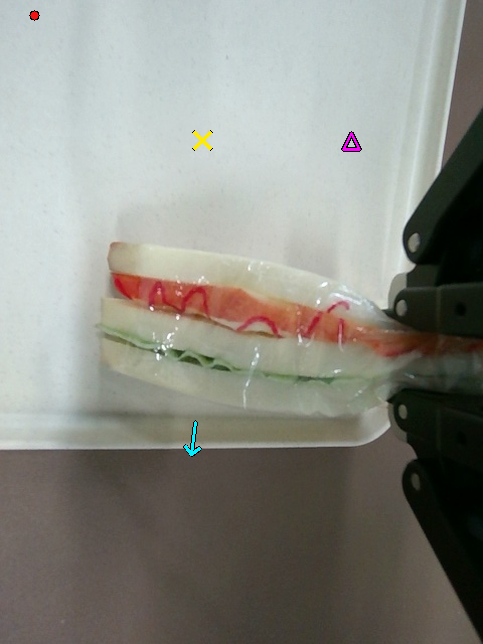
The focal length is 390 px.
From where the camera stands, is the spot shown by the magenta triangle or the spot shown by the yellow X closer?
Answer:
It looks like the spot shown by the yellow X is nearer.
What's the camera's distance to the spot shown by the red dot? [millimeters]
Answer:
The spot shown by the red dot sits about 146 mm away.
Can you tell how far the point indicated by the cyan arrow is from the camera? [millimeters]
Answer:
Its depth is about 187 mm.
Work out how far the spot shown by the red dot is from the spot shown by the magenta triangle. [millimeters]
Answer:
Best guess: 150 mm.
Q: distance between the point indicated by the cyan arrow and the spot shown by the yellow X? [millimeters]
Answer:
It's about 146 mm.
